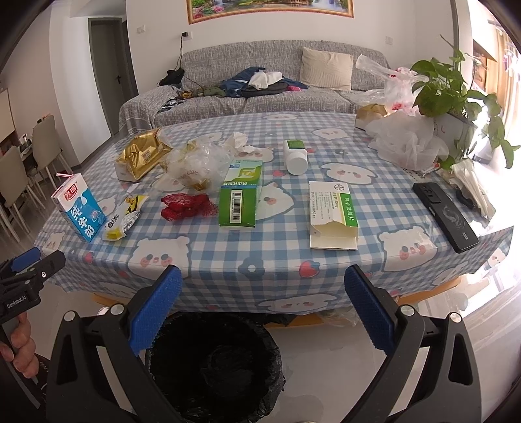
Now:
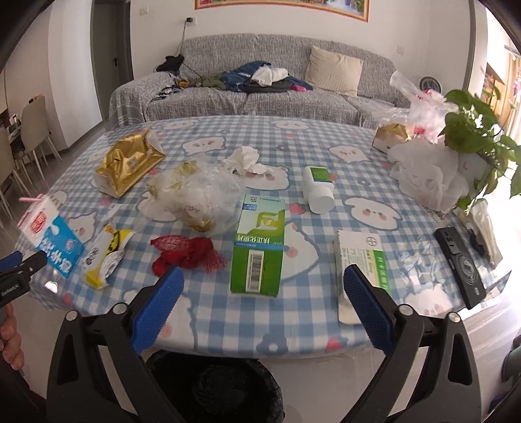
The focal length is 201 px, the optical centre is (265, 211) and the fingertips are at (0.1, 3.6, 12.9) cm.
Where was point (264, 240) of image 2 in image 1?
[243, 183]
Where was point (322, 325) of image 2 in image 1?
[295, 251]
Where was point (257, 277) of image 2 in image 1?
[238, 210]
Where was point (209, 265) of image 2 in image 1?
[206, 212]
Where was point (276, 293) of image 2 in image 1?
[254, 223]
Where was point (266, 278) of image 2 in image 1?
[245, 209]
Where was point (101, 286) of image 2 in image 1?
[120, 236]
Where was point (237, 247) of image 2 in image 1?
[223, 189]
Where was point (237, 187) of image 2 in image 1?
[228, 158]
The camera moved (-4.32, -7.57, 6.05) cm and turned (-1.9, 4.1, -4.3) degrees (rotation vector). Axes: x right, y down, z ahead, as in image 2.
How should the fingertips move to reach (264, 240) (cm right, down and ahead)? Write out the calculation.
In image 1: (243, 183)
Lens distortion: small
With the camera's turn undone = (243, 183) rotated by (1.9, -4.1, 4.3) degrees = (231, 174)
Shift in y = 174 − 240 = -66 px
Pixels from centre = 174 − 211 = -37 px
Depth = (focal length × move down − pixels from centre × move ahead) ÷ shift = (201 × (-7.57) − (-37) × 6.05) ÷ (-66) = (-1521.57 − (-223.85)) ÷ (-66) = -1297.72 ÷ (-66) = 19.7 cm
Right of the camera = (x − centre x) × depth ÷ focal length = (264 − 265) × 19.7 ÷ 201 = -0.1 cm
Down from the camera = (y − centre y) × depth ÷ focal length = (240 − 211) × 19.7 ÷ 201 = 2.8 cm
Offset = (right, down, depth) − fingertips = (-0.1, 2.8, 19.7) − (0.1, 3.6, 12.9) = (-0.2, -0.8, 6.8) cm
Would the fingertips close on that exact spot? no
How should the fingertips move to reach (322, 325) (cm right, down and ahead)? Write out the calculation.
In image 1: (295, 251)
Lens distortion: too large to triangulate
Depth by eye ≈ 17.7 cm
Right of the camera ≈ 5.9 cm
Down from the camera ≈ 11.7 cm
Offset = (right, down, depth) − fingertips = (5.9, 11.7, 17.7) − (0.1, 3.6, 12.9) = (5.8, 8.1, 4.8) cm
Would the fingertips close on that exact spot? no
